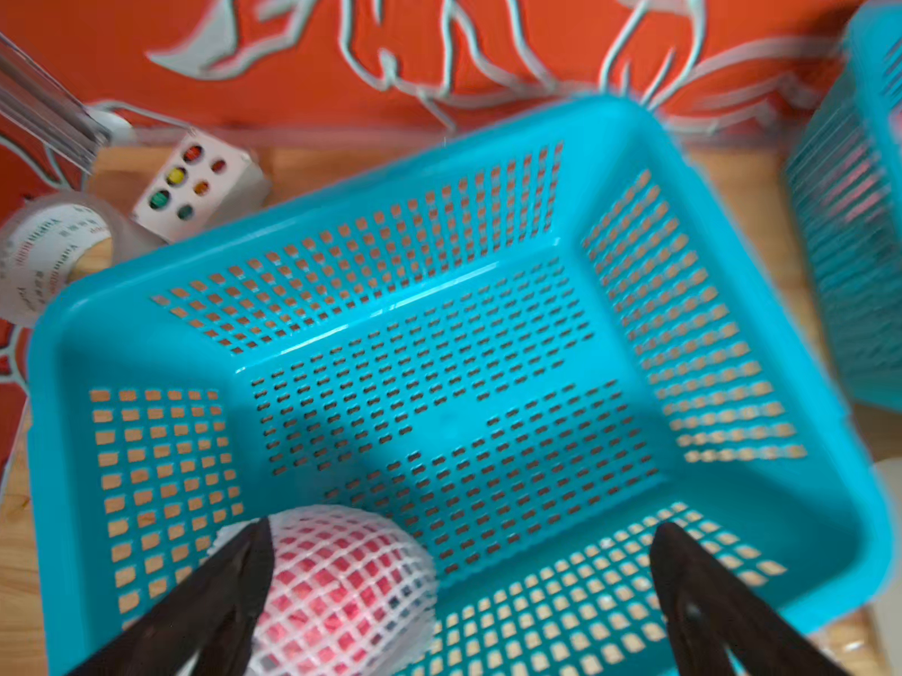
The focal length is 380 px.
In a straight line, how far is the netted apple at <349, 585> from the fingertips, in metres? around 0.125 metres
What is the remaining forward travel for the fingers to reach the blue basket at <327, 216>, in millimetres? around 147 millimetres
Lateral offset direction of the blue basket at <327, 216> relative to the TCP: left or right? left
